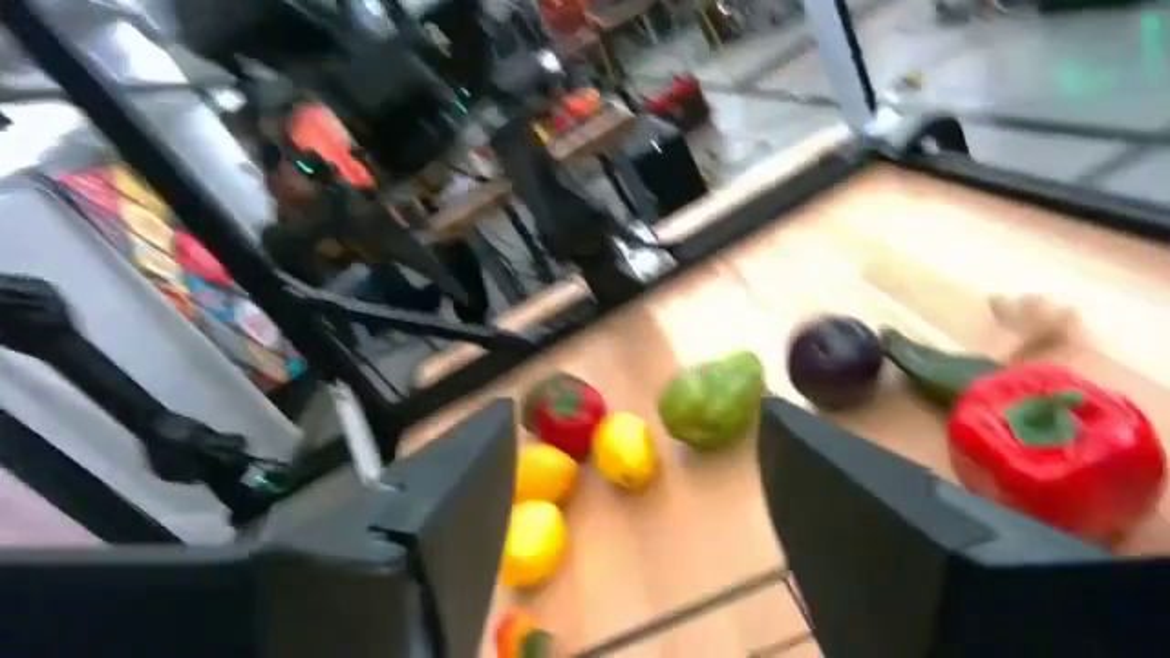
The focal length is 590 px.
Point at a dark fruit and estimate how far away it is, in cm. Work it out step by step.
Position in the image: (834, 348)
Edges: (835, 317), (835, 408)
Size in the image = 408 - 317 = 91 px
True size ~ 6.7 cm
Depth = focal length * true size / size in the image = 590 * 6.7 / 91 = 43.4 cm
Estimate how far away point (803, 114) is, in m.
3.454
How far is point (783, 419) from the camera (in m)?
0.096
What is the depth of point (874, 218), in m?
0.635
